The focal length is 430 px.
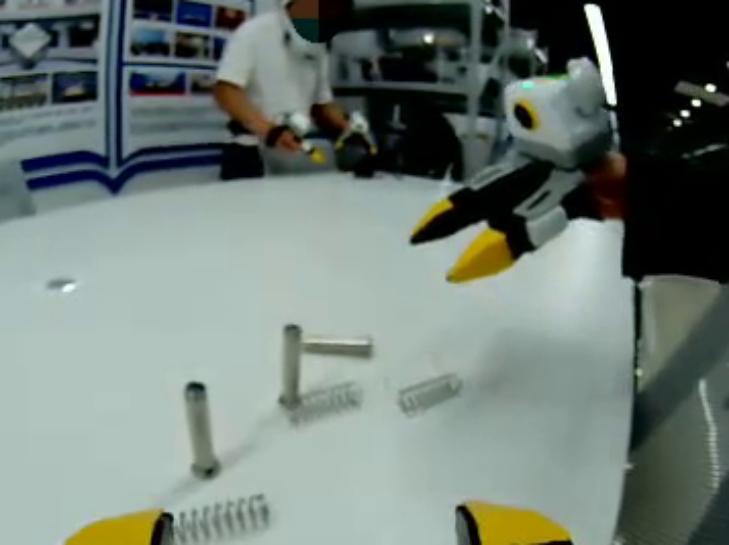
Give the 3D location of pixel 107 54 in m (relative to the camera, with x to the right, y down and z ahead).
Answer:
(-1.269, -1.178, 1.745)

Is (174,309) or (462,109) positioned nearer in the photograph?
(174,309)

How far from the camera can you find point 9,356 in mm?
280

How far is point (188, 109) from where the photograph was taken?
2.274m

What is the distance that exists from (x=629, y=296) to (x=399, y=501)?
0.578 m

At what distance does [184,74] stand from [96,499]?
2.538 m

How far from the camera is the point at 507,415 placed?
297 millimetres

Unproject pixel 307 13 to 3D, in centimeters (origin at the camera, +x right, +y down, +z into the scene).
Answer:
(-16.2, -88.5, 127.4)

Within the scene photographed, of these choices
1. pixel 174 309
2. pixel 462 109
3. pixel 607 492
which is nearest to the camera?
pixel 607 492

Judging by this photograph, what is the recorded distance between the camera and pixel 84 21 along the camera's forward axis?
157.1 cm

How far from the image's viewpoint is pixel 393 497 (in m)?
0.215

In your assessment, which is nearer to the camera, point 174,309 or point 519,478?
point 519,478

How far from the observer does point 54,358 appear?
0.960ft

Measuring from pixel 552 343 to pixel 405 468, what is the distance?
255 mm

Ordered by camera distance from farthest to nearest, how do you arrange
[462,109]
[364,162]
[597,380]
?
[462,109], [364,162], [597,380]

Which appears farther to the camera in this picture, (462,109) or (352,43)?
(352,43)

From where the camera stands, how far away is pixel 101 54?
171.7 cm

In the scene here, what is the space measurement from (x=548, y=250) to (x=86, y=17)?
2.261 metres

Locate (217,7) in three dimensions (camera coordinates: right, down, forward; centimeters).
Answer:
(-83.0, -166.0, 219.2)

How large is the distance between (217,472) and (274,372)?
113 mm

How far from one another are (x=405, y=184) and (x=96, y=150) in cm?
159.2

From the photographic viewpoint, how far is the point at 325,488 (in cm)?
21.6

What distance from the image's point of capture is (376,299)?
48.3 cm
